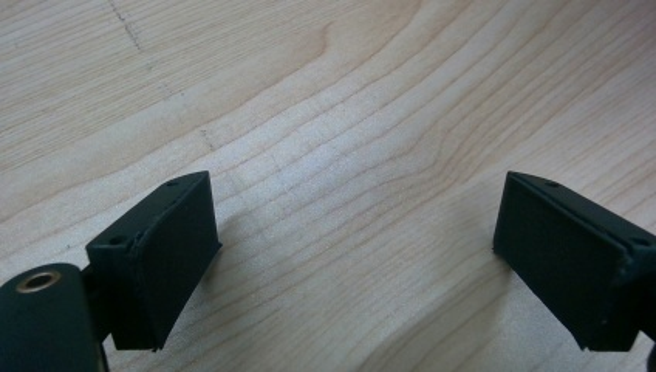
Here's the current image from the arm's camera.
### 9 centimeters: is the surface at (205, 68) farther than that from the camera?
yes

### Measure the straight-line distance from the surface at (143, 118) to the surface at (205, 68).
3.0 centimeters

### Estimate the distance from the camera to the surface at (135, 55).
13.4 centimeters

### What's the depth to the surface at (495, 275)?
9.8 centimeters

